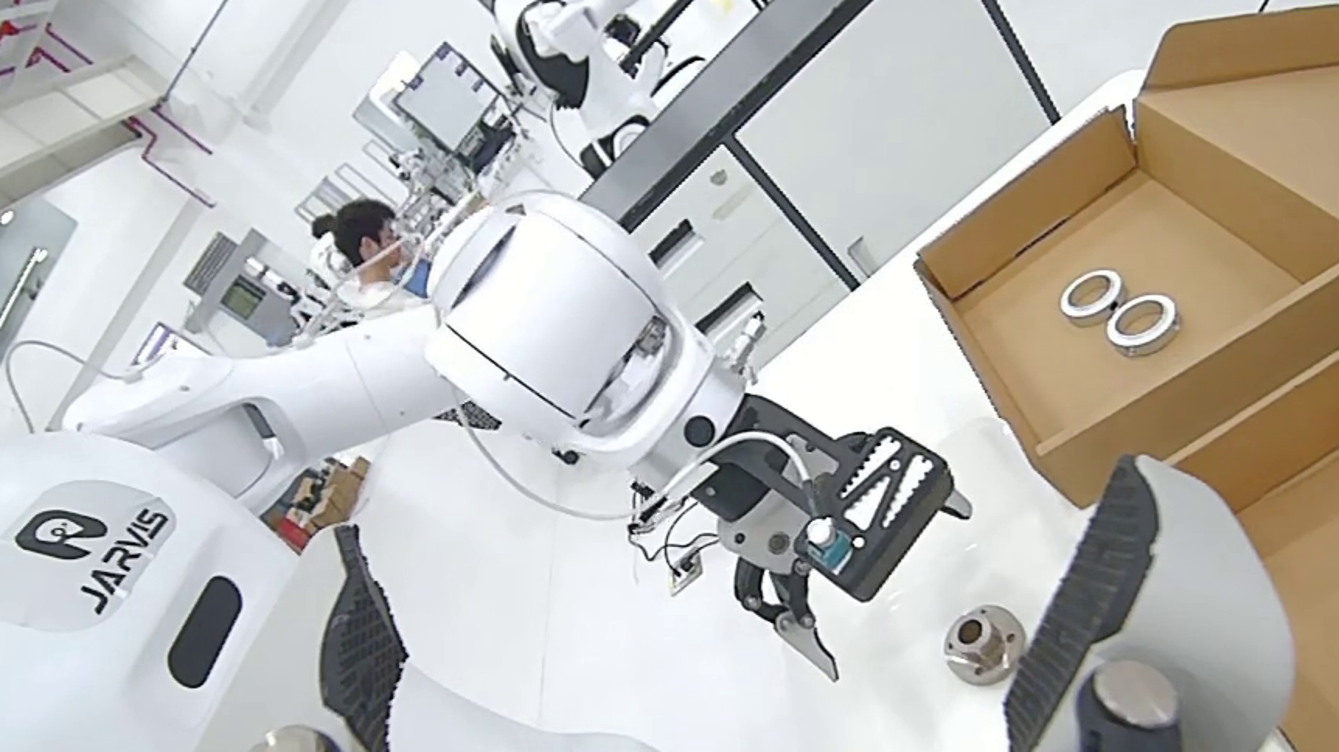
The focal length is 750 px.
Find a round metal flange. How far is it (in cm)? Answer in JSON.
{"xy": [984, 644], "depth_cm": 48.3}
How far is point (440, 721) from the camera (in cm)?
48.9
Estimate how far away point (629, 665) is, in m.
2.263
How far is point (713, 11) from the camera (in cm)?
313.3
